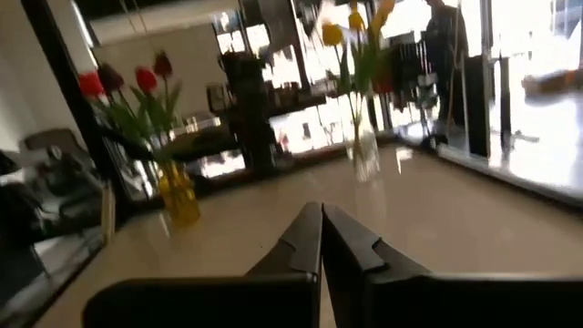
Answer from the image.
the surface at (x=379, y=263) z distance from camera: 6.3 centimetres
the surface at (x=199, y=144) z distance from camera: 114.3 centimetres
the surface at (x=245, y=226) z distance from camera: 54.2 centimetres
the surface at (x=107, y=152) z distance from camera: 68.6 centimetres
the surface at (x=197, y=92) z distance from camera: 317.2 centimetres
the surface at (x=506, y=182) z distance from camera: 47.7 centimetres
